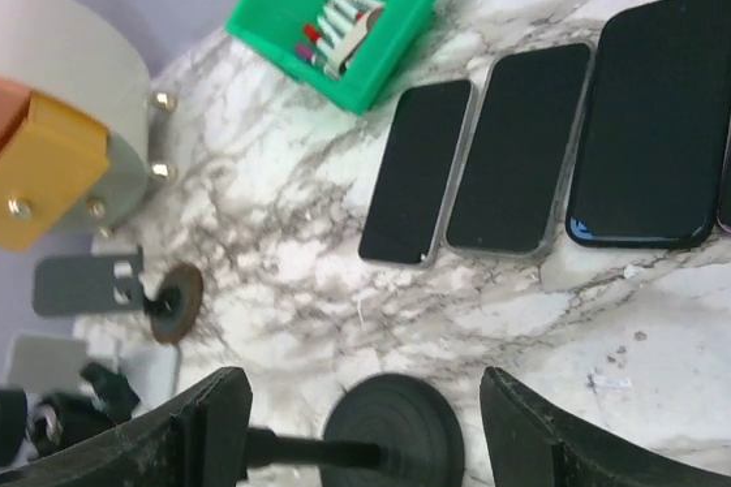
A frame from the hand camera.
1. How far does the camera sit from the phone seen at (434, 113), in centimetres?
38.6
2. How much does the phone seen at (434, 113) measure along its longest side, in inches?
5.7
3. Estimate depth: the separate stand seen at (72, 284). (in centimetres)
48.6
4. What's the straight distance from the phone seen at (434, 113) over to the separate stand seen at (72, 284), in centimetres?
37.3
